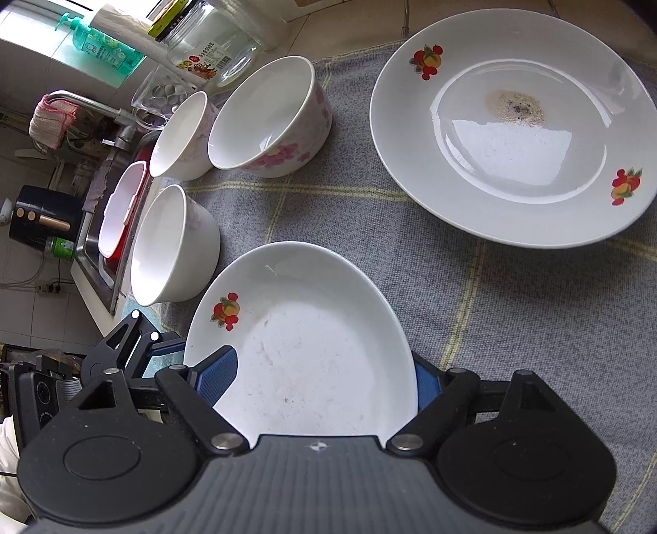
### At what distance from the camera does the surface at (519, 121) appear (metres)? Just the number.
0.13

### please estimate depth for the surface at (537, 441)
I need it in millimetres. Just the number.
47

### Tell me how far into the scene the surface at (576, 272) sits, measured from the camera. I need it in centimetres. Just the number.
11

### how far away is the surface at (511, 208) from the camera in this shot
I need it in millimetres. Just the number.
124

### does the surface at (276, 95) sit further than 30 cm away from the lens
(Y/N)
N.

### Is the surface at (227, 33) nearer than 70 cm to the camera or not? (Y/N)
Y.

